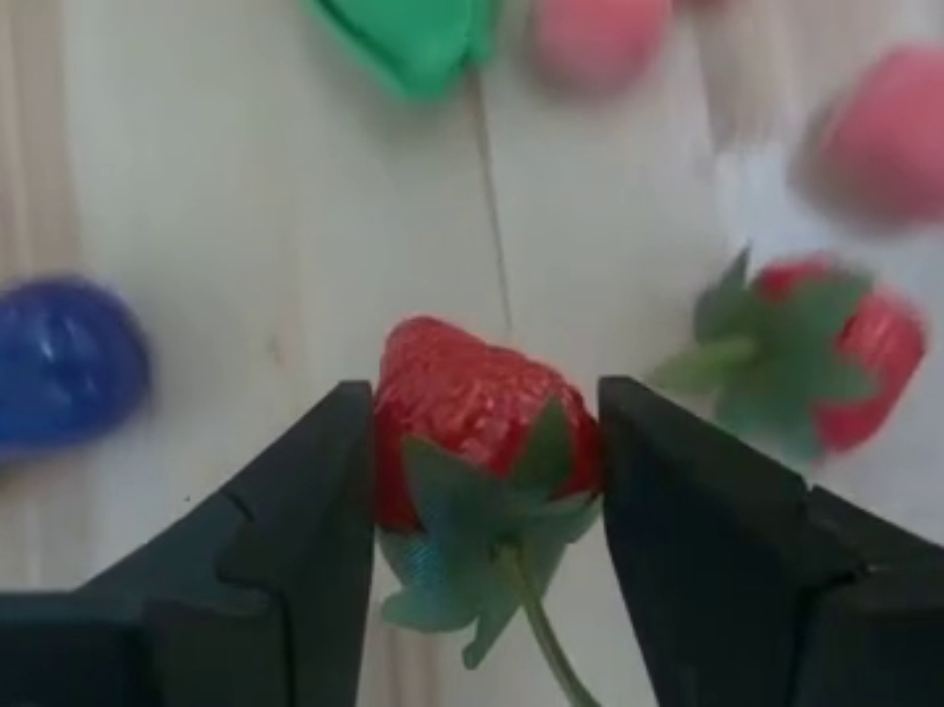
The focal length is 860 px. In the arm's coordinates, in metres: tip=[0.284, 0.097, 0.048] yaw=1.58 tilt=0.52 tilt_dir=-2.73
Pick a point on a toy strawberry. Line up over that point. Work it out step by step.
Toy strawberry: pixel (486, 426)
Going straight down, the gripper lands at: (487, 410)
Gap right in the picture ≈ 0.001 m
Gap up in the picture ≈ -0.001 m
Picture right, in the arm's axes = (cos(yaw), sin(yaw)) = (cos(1.58), sin(1.58)) = (-0.009, 1.000)
Picture up, in the arm's axes = (-sin(yaw), cos(yaw)) = (-1.000, -0.009)
Move = gap right × picture right + gap up × picture up = 0.001 × (-0.009, 1.000) + (-0.001) × (-1.000, -0.009) = (0.001, 0.001) m
New position = tip + move = (0.284, 0.097) + (0.001, 0.001) = (0.285, 0.098) m
Distance to move = √(0.001² + 0.001²) = 0.001 m
Lined up before the move (within 0.02 m)? 0.001 < 0.02, so yes
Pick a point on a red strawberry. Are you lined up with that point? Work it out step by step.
Red strawberry: pixel (884, 338)
Going straight down, the gripper lands at: (487, 410)
Gap right in the picture ≈ 0.057 m
Gap up in the picture ≈ 0.009 m
Picture right, in the arm's axes = (cos(yaw), sin(yaw)) = (cos(1.58), sin(1.58)) = (-0.009, 1.000)
Picture up, in the arm's axes = (-sin(yaw), cos(yaw)) = (-1.000, -0.009)
Move = gap right × picture right + gap up × picture up = 0.057 × (-0.009, 1.000) + 0.009 × (-1.000, -0.009) = (-0.010, 0.057) m
New position = tip + move = (0.284, 0.097) + (-0.010, 0.057) = (0.274, 0.154) m
Distance to move = √((-0.010)² + 0.057²) = 0.058 m
Lined up (within 0.02 m)? 0.058 ≥ 0.02, so no
